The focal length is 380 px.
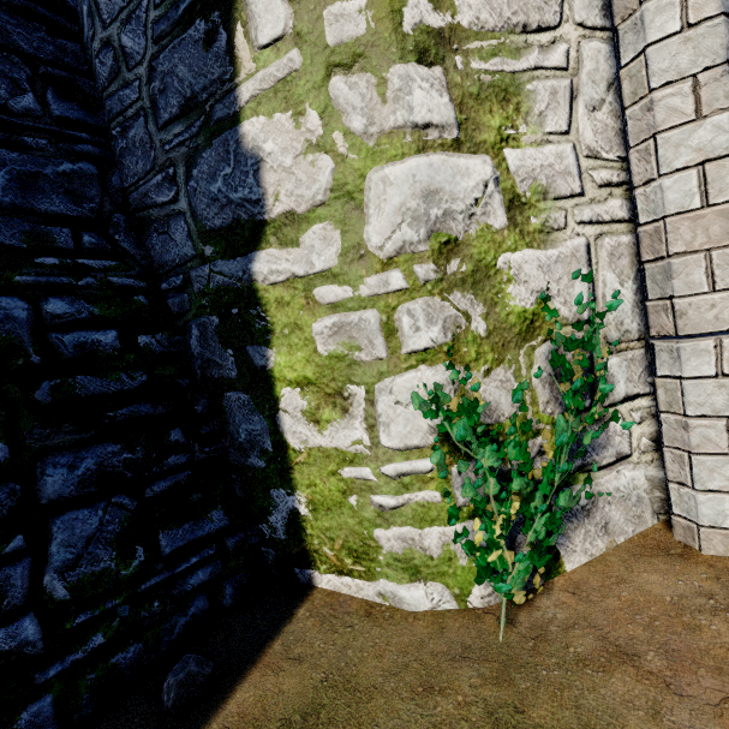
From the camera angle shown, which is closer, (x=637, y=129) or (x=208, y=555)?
(x=637, y=129)

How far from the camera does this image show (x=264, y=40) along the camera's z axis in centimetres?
250

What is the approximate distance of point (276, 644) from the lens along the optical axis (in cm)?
262

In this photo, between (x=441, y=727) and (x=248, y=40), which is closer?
(x=441, y=727)

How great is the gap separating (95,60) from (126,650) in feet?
15.8

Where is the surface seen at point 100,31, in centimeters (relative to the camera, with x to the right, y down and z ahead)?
(-230, -290, 338)

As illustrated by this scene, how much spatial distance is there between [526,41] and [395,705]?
399 cm

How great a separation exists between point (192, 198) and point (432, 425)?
8.54 feet

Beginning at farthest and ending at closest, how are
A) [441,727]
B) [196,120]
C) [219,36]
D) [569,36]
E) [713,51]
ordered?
[196,120]
[219,36]
[569,36]
[713,51]
[441,727]

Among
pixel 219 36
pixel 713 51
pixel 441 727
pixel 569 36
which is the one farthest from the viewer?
pixel 219 36

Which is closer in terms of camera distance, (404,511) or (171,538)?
(404,511)

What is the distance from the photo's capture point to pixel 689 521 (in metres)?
2.54

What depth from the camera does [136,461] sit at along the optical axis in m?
2.97

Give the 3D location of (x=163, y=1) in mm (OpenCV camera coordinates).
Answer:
(-1511, -2738, 2916)

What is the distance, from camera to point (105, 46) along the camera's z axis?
3.38 meters

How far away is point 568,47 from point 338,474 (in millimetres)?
3294

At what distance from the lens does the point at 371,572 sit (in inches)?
110

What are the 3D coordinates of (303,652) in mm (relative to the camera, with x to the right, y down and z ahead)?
(-394, 1861, 2503)

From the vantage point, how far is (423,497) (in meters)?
2.56

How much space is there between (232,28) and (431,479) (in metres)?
3.33

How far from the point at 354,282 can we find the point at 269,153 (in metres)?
1.11

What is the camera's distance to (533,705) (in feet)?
6.23

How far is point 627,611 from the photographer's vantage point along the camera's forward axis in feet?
7.46
